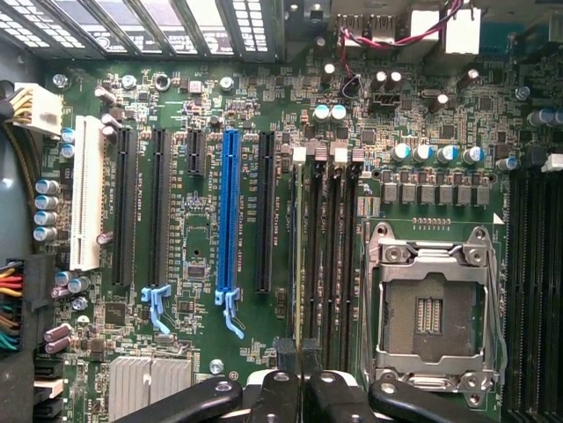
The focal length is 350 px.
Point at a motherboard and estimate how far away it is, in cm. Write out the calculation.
Pixel: (274, 211)
Opposite edges: (36, 237), (508, 234)
Span in pixels = sqrt((508 - 36)**2 + (237 - 234)**2) = 472 px
Actual span ~ 27.2 cm
Distance from the camera = focal length * actual span / span in pixels = 350 * 27.2 / 472 = 20.2 cm
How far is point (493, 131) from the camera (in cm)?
19.9
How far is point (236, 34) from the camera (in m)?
0.17
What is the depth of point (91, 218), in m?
0.20
